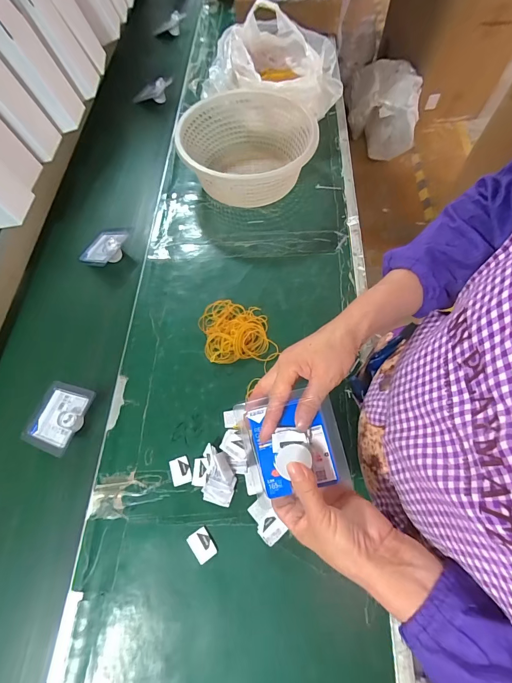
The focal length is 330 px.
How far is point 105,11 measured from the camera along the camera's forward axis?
0.835 m

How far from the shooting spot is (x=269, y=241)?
0.665 metres

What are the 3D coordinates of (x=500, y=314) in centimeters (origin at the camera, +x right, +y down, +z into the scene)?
(16.6, -1.8, 22.6)

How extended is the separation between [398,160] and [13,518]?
232.5cm

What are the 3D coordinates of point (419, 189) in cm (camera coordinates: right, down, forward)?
(92.3, -86.2, 188.1)

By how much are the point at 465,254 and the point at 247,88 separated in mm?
634

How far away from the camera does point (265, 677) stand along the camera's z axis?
39.1 centimetres

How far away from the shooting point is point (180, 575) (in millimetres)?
428

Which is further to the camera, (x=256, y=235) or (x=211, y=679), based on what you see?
(x=256, y=235)

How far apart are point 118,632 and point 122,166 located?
1.059 m

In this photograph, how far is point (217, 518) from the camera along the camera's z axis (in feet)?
1.495

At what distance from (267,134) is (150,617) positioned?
0.900 m

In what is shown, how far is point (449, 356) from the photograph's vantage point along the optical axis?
0.266 metres

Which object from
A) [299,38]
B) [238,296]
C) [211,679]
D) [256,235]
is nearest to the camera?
[211,679]

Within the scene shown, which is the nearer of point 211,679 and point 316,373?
point 316,373

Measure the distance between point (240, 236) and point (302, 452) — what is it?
47.9cm

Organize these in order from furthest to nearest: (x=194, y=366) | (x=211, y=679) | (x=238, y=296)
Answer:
1. (x=238, y=296)
2. (x=194, y=366)
3. (x=211, y=679)

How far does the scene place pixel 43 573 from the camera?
2.102 ft

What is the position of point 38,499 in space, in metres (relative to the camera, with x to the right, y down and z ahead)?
(-0.470, 0.342, 0.717)

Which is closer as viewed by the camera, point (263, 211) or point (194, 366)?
point (194, 366)

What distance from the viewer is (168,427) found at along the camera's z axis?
1.678 ft

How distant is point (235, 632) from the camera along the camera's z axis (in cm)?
40.8

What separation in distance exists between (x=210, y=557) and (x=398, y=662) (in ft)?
0.816
